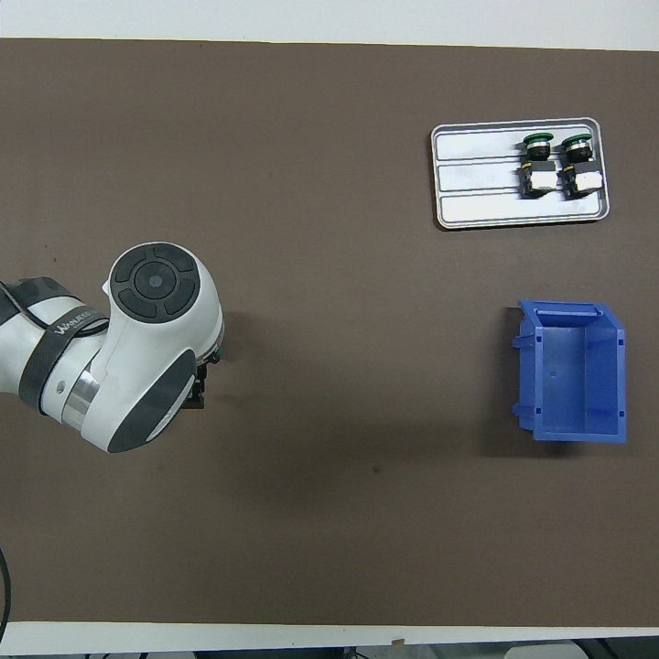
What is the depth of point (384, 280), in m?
0.857
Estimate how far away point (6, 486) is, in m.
0.831
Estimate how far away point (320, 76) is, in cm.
88.4
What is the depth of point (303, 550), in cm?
82.4
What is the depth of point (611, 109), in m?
0.882
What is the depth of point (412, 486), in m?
0.838
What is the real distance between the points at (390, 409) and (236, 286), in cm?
26.6
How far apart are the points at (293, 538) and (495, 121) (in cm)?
63.9
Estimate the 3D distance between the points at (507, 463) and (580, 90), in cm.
53.2
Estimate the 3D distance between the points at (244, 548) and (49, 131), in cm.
63.2
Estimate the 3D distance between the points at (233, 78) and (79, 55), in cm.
22.1
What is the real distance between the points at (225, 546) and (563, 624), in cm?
45.2
